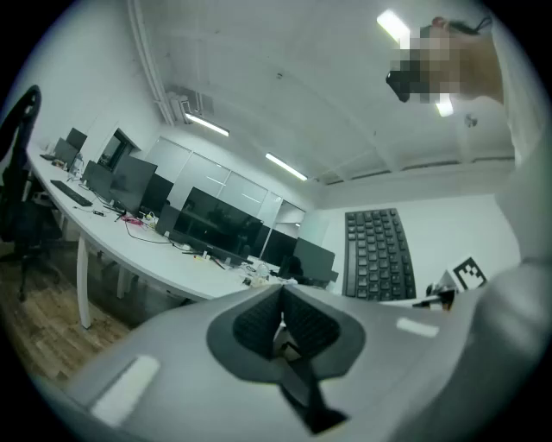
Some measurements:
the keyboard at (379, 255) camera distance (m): 0.21
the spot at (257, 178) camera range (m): 3.60
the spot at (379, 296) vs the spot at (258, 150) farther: spot at (258, 150)
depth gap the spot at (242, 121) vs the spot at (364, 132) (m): 1.02
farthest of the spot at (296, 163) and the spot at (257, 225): spot at (296, 163)
